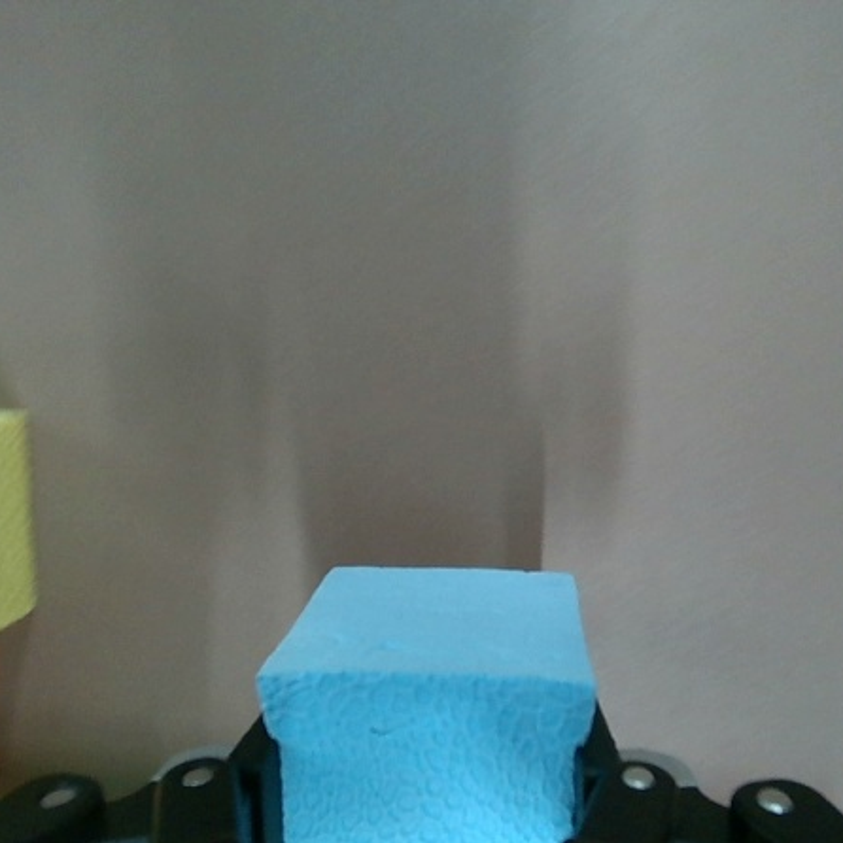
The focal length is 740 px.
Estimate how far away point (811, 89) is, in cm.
19.1
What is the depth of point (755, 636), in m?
0.214
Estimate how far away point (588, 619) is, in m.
0.215
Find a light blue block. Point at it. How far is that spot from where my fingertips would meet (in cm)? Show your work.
Where the fingertips would meet: pixel (437, 738), depth: about 16.4 cm
Light blue block: pixel (430, 694), depth: about 12.7 cm
Ahead = object depth - fingertip depth = 12.7 - 16.4 = -3.7 cm
Right of the fingertips: about 0.1 cm
Down from the fingertips: about -2.2 cm
Distance = sqrt(ahead^2 + right^2 + down^2) = sqrt((-3.7)^2 + 0.1^2 + (-2.2)^2) = 4.3 cm
